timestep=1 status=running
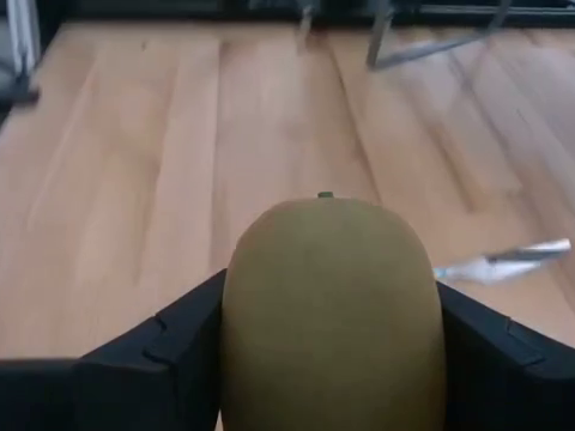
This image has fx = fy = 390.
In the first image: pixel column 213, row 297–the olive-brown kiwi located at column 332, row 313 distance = 2.7 centimetres.
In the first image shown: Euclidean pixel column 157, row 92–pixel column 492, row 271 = 35.2 centimetres.
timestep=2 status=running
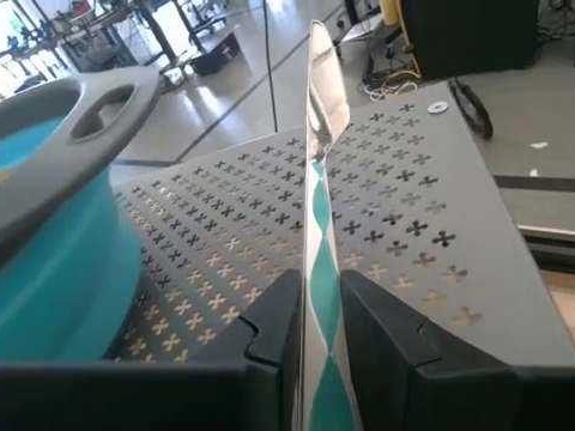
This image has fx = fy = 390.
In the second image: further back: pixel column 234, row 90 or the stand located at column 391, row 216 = Pixel column 234, row 90.
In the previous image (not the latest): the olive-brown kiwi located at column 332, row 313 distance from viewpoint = 7.3 centimetres.
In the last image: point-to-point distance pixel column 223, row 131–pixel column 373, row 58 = 114.0 centimetres.
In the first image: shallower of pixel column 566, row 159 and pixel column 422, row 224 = Pixel column 422, row 224.
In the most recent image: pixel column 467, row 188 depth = 14.1 centimetres.
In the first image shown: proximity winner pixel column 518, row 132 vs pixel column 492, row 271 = Pixel column 492, row 271.
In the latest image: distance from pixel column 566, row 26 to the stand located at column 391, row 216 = 241.4 centimetres.
